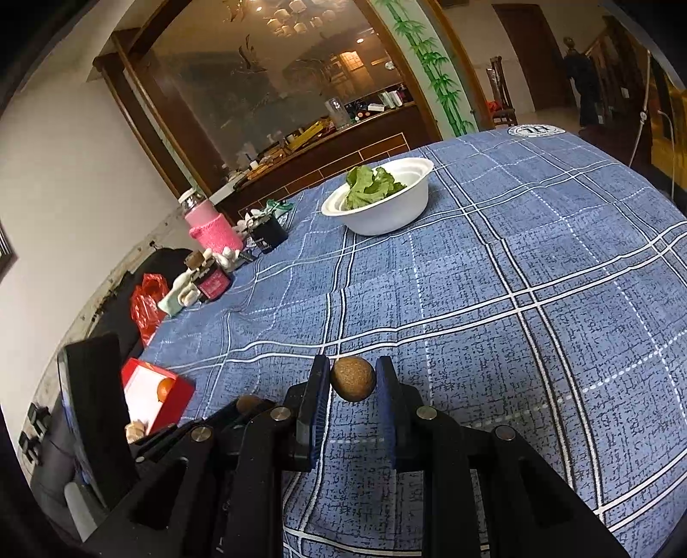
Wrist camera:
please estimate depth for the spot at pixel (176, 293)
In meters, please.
I'd estimate 0.454 m.

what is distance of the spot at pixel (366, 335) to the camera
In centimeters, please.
Close to 20.5 cm.

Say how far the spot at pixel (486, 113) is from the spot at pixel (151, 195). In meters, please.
Around 2.030 m.

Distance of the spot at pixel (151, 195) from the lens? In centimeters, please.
Maybe 135.9 cm.

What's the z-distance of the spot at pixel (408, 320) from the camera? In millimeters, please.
Maybe 197 mm.

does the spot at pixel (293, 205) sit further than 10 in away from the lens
Yes

